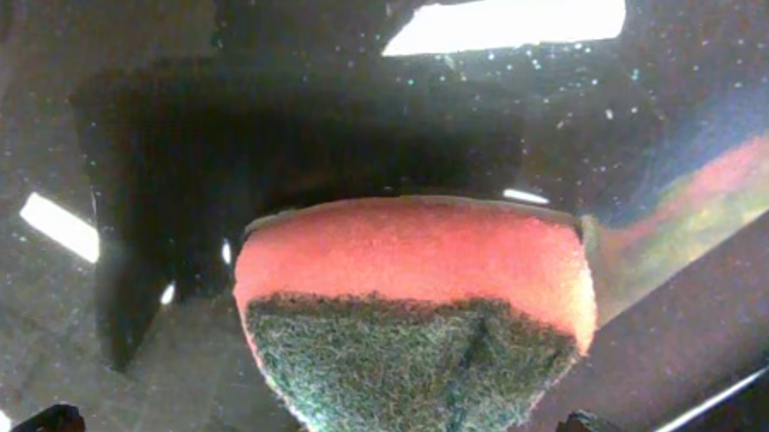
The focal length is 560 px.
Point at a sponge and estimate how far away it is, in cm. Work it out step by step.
Location: (417, 297)
Endpoints: (262, 370), (566, 370)
Apparent size = 566 − 262 = 304 px
True size ≈ 3.9 cm
Distance = focal length × true size / apparent size = 560 × 3.9 / 304 = 7.2 cm
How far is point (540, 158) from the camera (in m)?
0.086
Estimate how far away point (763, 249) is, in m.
0.094
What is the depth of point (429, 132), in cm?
8.4
